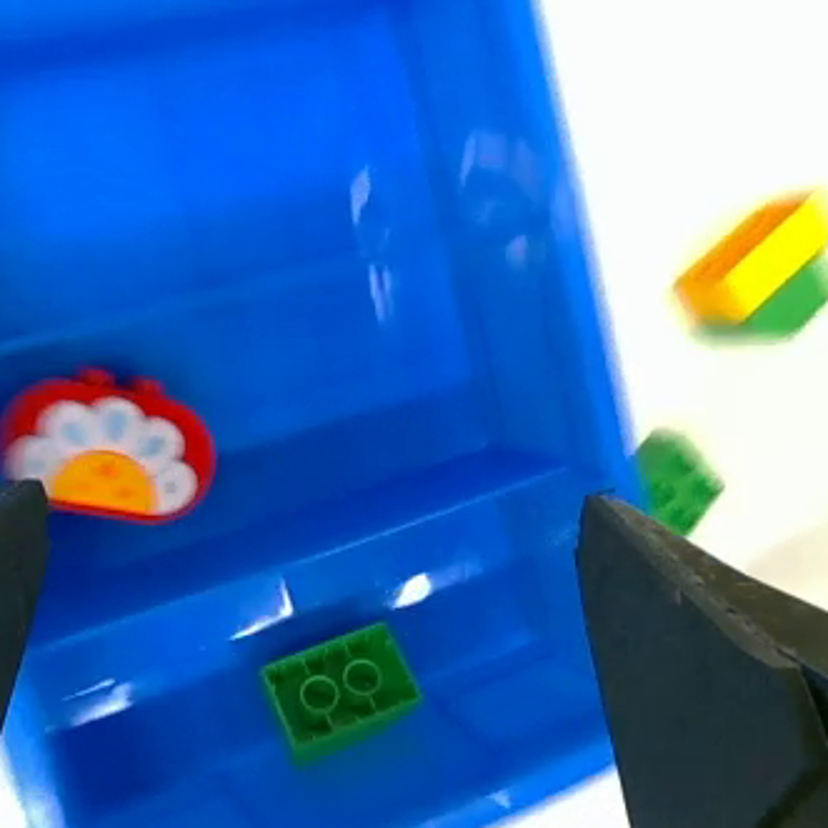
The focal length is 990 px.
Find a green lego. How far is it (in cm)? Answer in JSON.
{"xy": [343, 691], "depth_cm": 33.8}
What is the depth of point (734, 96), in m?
0.41
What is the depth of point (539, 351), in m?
0.32
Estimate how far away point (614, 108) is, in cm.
39.1
